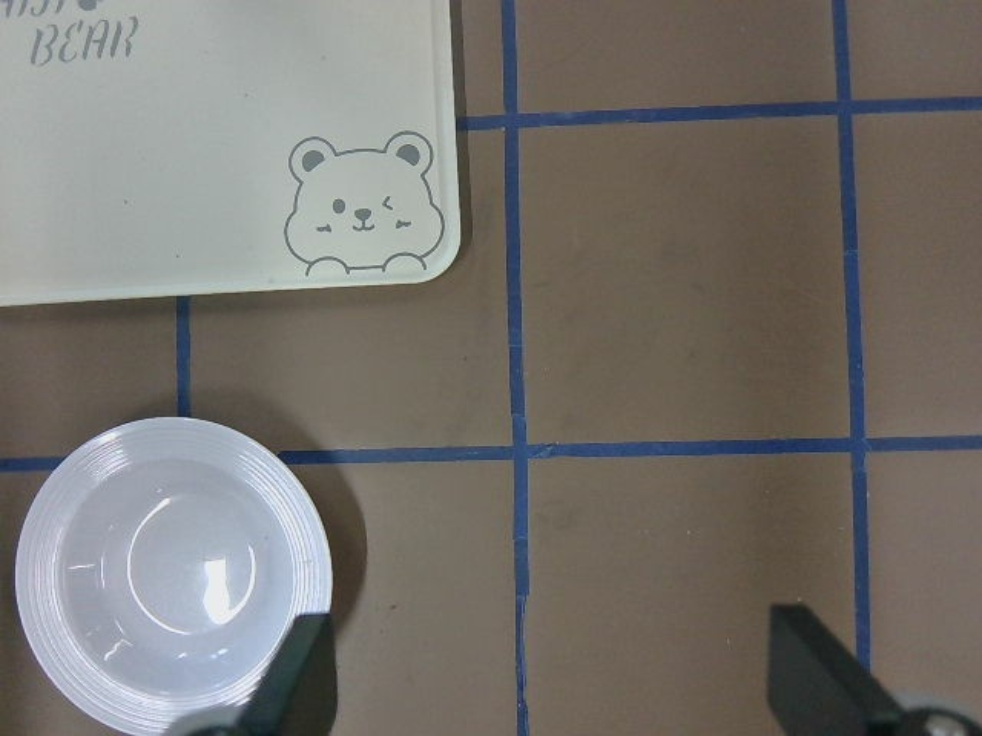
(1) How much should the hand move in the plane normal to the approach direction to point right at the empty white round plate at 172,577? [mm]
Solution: It's 248 mm to the left and 127 mm down.
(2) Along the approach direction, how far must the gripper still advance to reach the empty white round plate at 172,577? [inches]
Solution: 13.7 in forward.
